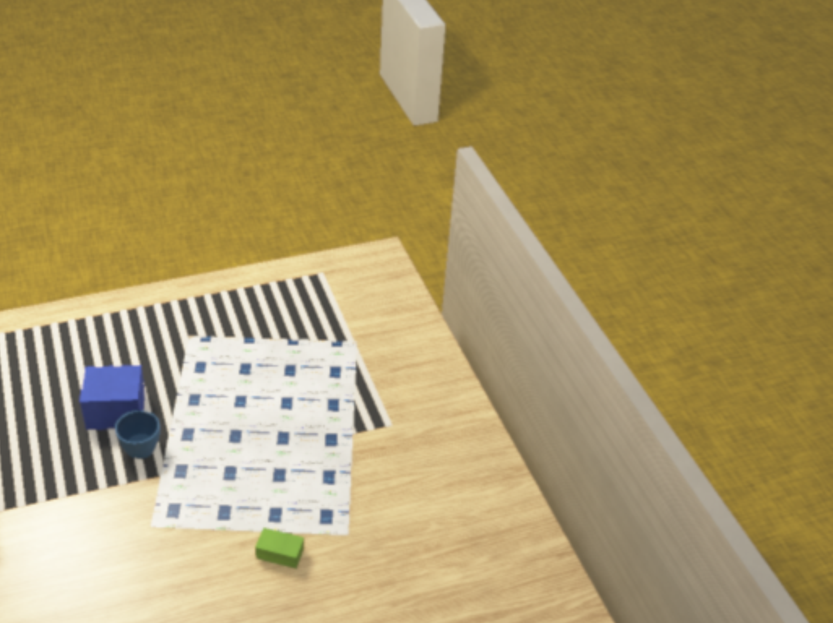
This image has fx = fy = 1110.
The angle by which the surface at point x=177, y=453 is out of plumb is 90 deg.
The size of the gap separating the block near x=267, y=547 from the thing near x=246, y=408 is 0.9cm.
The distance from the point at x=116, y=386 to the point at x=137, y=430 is 5.5cm.
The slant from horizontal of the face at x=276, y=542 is 1 deg.
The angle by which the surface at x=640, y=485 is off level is 90 deg.
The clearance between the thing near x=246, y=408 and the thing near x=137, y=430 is 1.2cm.
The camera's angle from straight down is 48 deg.
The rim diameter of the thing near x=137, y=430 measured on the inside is 4.6cm.
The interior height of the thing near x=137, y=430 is 3.1cm.
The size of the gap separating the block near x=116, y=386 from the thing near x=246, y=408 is 3.3cm.
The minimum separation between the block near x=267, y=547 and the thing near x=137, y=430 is 16.7cm.
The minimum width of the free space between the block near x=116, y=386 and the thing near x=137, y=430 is 0.6cm.
